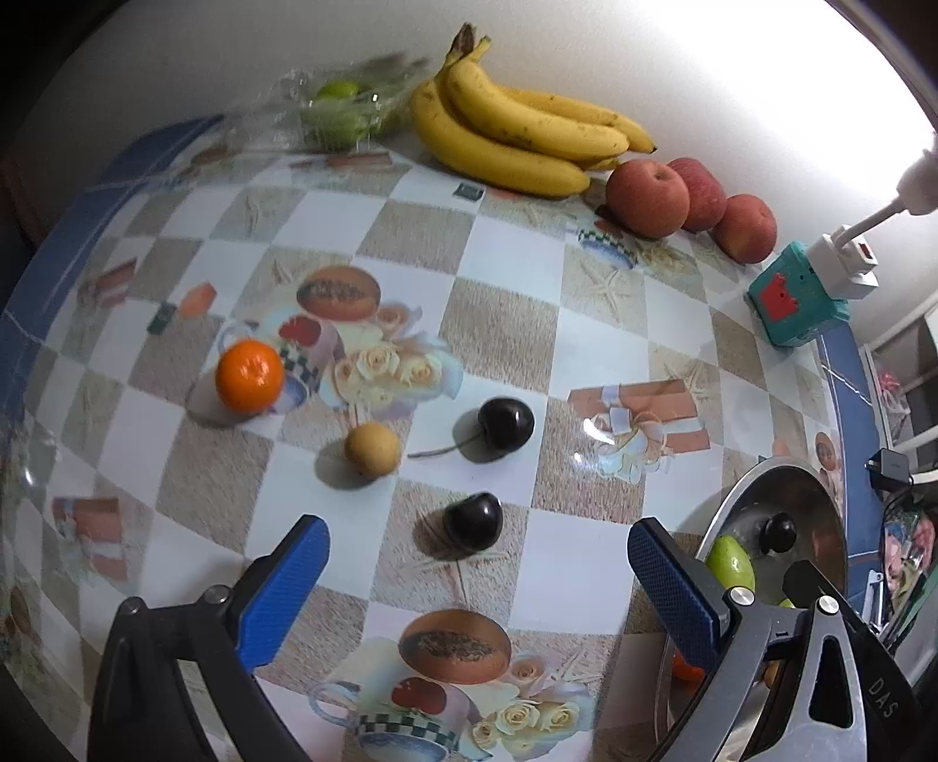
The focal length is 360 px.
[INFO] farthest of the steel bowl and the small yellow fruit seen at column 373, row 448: steel bowl
